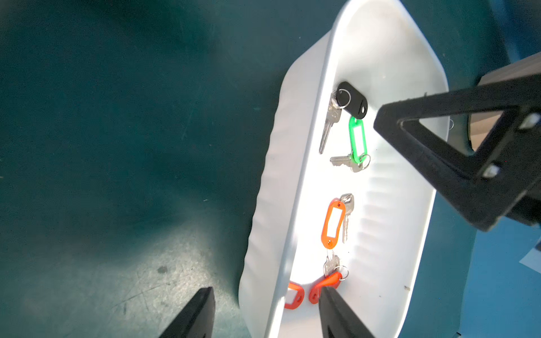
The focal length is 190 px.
Is it at most 40cm in a straight line from the gripper's fingertips to the white storage box at (374, 52)? Answer: yes
Hey, is the black-tagged key more than 37cm away from the gripper's fingertips if you measure in a straight line? Answer: no
